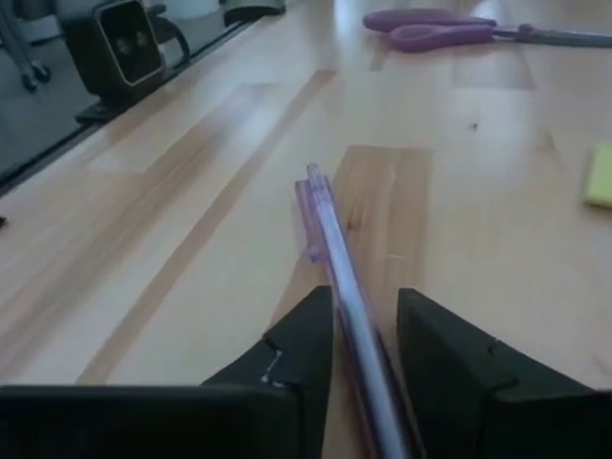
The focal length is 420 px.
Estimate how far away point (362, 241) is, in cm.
16.0
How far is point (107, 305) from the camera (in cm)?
14.9
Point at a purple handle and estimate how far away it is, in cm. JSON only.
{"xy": [415, 38], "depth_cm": 31.3}
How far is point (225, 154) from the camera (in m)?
0.226
